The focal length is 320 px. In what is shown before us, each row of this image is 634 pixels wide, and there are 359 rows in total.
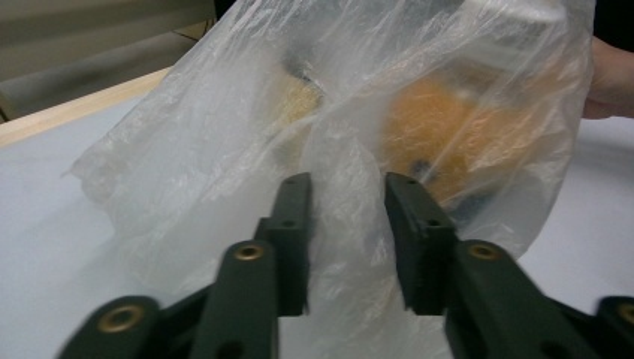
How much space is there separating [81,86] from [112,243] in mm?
1635

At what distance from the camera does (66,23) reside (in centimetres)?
123.7

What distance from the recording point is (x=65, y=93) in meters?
1.409

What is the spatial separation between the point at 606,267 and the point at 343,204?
0.250m

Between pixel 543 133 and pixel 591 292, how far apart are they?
0.177 m

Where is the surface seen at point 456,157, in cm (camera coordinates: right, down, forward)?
(5.4, -0.8, 12.3)

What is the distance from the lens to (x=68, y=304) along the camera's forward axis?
0.597ft

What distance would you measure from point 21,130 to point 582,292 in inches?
18.54

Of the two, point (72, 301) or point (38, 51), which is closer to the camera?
point (72, 301)

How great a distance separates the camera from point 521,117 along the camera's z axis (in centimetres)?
11.9

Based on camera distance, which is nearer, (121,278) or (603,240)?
(121,278)

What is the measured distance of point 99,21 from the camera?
1335mm

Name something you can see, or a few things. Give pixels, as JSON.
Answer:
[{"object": "bag", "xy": [225, 112]}]

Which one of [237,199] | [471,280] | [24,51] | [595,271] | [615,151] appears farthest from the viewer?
[24,51]

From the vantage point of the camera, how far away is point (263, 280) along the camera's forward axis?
64mm

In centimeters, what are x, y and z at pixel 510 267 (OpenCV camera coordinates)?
(4.1, 1.8, 6.7)

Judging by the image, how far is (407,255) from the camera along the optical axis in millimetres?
84

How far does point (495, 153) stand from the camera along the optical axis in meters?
0.119
